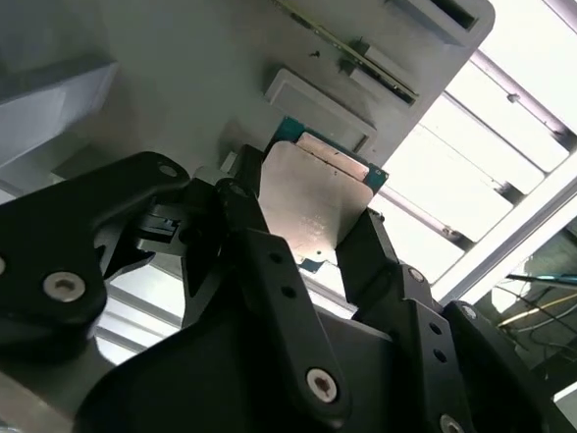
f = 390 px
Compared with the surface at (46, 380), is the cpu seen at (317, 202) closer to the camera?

No.

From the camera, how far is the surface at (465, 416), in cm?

That's 7.3 cm.

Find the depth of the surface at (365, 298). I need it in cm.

About 13.0 cm.

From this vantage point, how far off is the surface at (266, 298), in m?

Around 0.076 m.

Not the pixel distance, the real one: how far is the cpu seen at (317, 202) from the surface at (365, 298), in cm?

About 4.0 cm, straight-line.

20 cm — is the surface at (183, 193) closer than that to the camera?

Yes.

